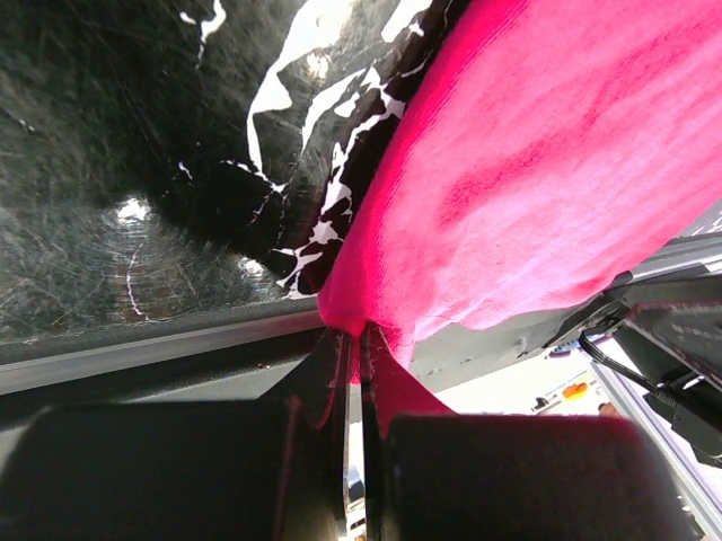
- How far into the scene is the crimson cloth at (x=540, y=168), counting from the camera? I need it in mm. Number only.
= 128
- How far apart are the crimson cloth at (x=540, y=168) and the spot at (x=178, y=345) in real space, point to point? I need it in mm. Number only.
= 119
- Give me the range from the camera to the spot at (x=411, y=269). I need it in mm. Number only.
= 137
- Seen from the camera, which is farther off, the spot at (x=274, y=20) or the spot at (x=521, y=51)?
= spot at (x=521, y=51)
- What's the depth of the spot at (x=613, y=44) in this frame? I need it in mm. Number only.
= 96
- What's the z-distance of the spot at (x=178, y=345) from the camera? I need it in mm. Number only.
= 130
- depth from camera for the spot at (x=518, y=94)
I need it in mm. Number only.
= 97
